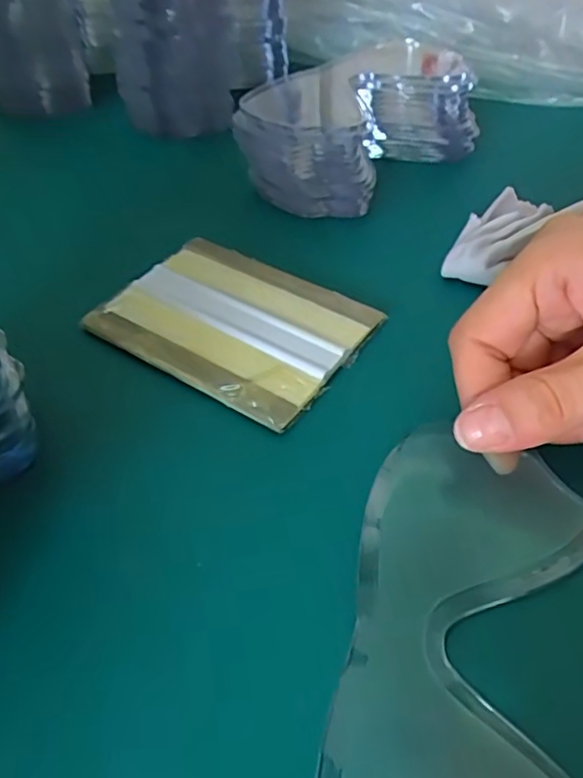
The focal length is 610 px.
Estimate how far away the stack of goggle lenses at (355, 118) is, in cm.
32.7
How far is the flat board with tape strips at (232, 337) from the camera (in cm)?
24.8
